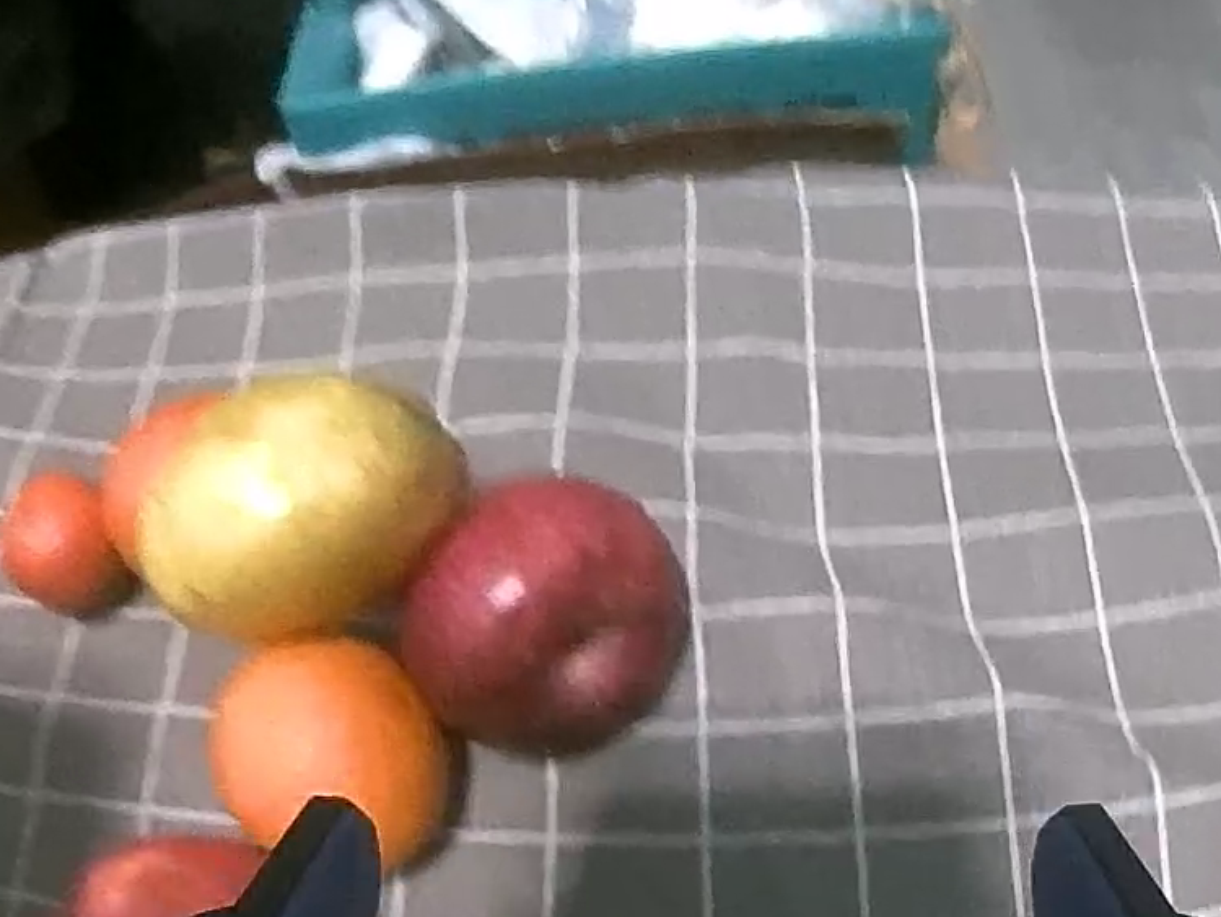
Taking the teal box @ (889, 65) as reference, the larger orange @ (310, 720) appears on the left side in the photo.
The red fruit @ (546, 616), when compared with the larger orange @ (310, 720) in the photo, sits on the right.
Relative to the larger orange @ (310, 720), the teal box @ (889, 65) in camera depth is farther.
The vertical direction in the picture that takes the teal box @ (889, 65) to the red fruit @ (546, 616) is down.
The way the larger orange @ (310, 720) must go, vertically in the frame, to land at the teal box @ (889, 65) is up.
With the teal box @ (889, 65) as reference, camera depth of the red fruit @ (546, 616): closer.
